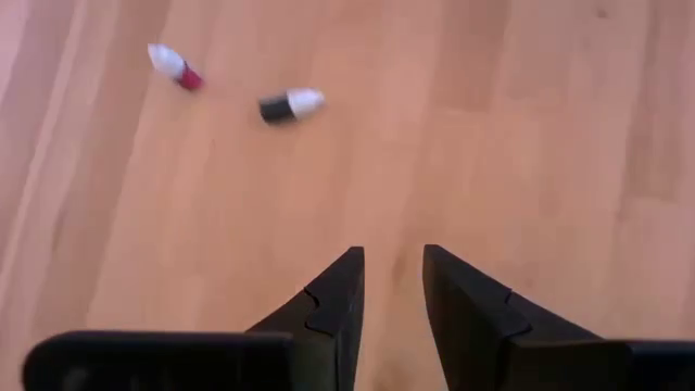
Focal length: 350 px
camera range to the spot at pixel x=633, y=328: 22.8 cm
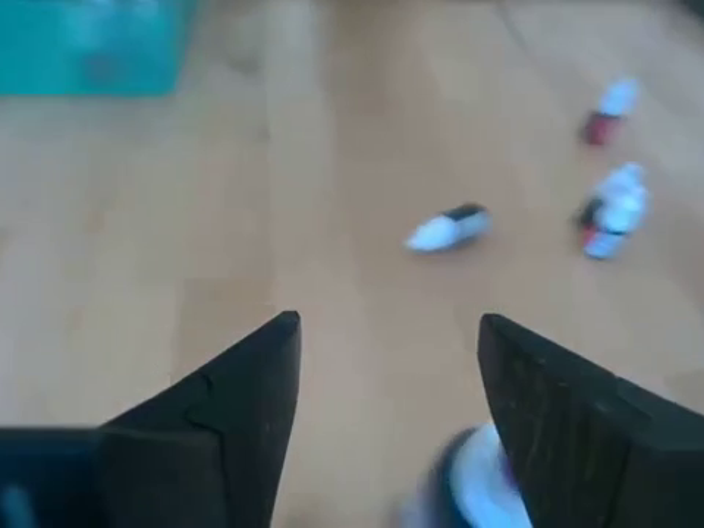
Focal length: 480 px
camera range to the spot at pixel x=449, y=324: 24.5 cm
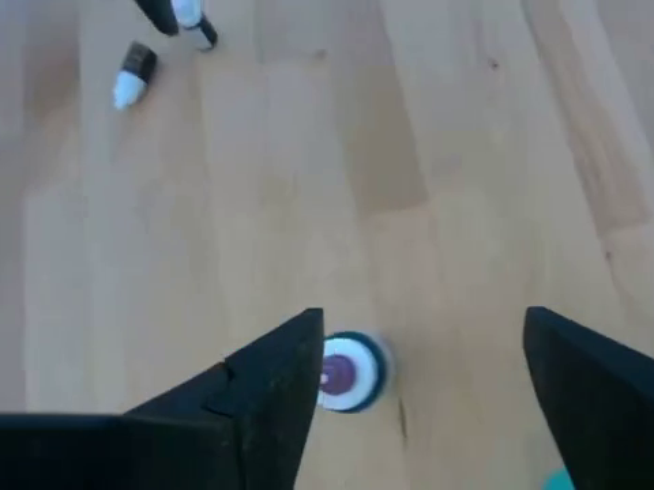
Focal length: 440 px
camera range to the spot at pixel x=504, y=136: 27.5 cm
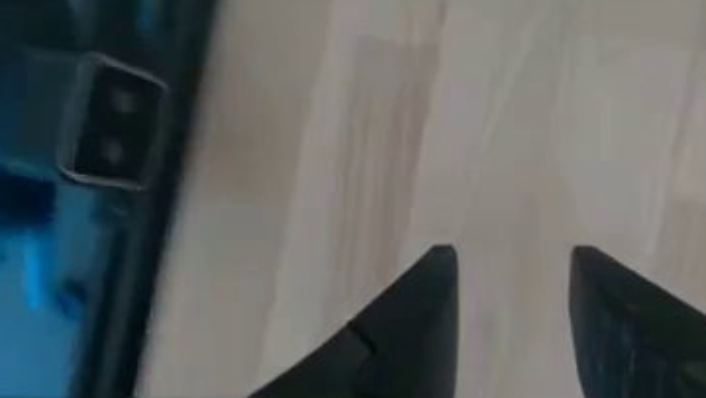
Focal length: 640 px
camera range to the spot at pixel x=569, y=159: 22.7 cm
